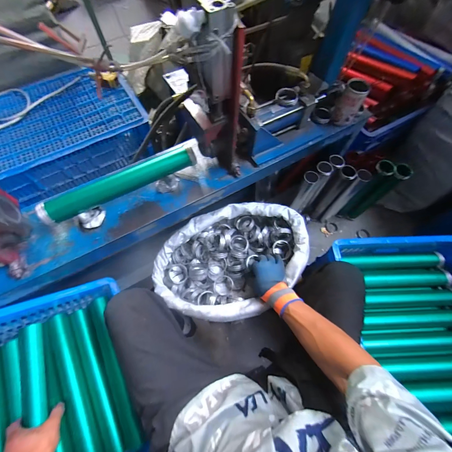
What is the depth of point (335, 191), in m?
0.879
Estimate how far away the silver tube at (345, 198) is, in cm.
88.5
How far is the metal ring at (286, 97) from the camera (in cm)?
58.8
